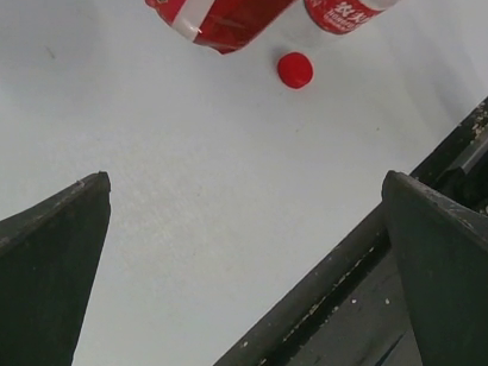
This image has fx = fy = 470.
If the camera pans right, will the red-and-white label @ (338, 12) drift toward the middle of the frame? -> yes
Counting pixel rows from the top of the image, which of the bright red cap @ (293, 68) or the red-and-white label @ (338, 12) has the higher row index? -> the bright red cap
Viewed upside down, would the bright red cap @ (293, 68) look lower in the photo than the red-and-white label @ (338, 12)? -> no
